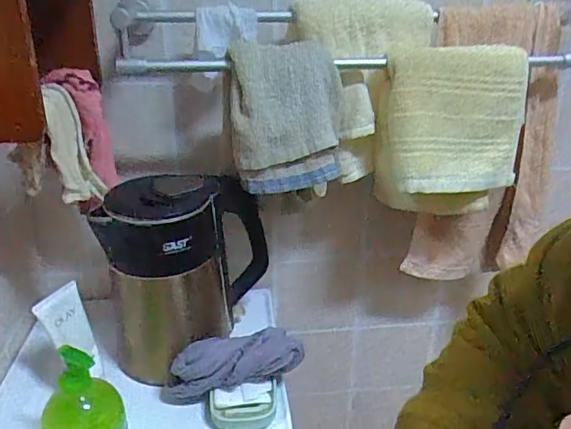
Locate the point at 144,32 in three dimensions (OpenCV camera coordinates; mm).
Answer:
(-182, -235, 641)

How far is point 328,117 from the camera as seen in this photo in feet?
1.94

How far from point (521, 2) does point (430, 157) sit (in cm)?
27.1

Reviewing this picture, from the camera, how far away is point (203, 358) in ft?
1.95

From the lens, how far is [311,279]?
0.85 meters

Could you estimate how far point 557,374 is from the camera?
32.7 cm

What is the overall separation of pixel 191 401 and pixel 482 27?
607 millimetres

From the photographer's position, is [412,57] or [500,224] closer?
[412,57]

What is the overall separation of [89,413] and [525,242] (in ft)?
2.04

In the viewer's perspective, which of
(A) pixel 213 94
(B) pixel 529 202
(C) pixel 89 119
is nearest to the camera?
(C) pixel 89 119

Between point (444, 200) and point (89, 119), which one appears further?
point (444, 200)

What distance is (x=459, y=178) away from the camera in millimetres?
630

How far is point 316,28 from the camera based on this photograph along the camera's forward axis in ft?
2.02

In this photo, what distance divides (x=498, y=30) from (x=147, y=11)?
1.476 ft

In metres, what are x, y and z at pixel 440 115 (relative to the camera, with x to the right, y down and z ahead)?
(0.191, -0.122, 0.610)

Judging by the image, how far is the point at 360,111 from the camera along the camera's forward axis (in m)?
0.63

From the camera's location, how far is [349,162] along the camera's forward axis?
2.152 ft

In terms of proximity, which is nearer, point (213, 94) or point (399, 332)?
point (213, 94)

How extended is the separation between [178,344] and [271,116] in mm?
346

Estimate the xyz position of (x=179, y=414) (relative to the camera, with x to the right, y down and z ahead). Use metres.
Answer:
(-0.131, 0.249, 0.615)

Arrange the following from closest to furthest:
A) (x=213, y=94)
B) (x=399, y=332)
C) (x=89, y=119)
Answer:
1. (x=89, y=119)
2. (x=213, y=94)
3. (x=399, y=332)

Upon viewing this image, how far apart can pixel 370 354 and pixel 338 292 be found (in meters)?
0.15

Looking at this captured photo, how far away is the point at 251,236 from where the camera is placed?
2.235 ft
